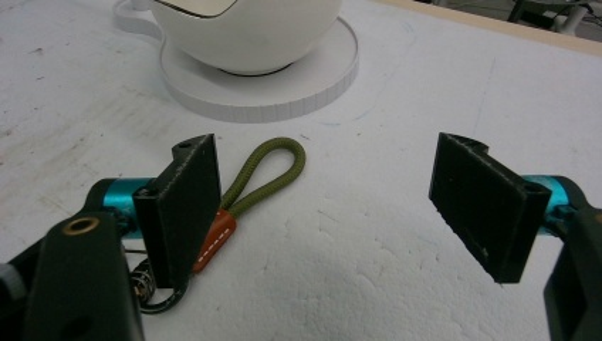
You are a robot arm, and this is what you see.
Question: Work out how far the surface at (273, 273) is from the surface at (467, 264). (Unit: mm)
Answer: Approx. 97 millimeters.

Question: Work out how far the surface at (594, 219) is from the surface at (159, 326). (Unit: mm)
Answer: Approx. 157 millimeters.

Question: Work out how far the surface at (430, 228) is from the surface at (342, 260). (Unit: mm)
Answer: Approx. 53 millimeters.

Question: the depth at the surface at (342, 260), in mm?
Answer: Approx. 156 millimeters.

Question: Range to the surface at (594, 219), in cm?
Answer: Approx. 7.0 centimeters.

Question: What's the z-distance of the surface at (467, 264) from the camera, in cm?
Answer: Approx. 15.4 centimeters.

